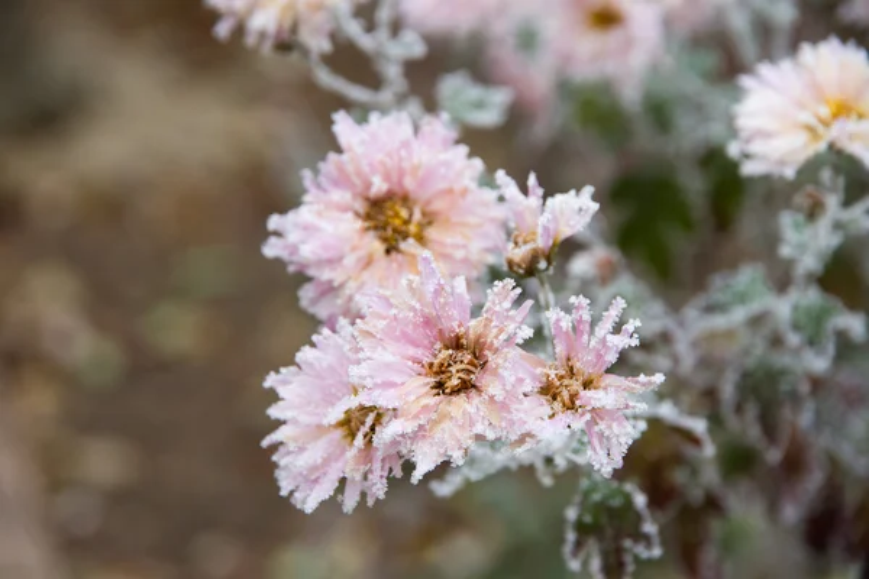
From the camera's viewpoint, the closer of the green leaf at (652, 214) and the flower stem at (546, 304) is the flower stem.
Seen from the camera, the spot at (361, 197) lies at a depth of 14.5 in.
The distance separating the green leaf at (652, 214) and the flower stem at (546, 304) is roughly 6.5 in.
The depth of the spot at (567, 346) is 13.3 in.
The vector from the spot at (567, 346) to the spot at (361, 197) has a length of 2.3 in.
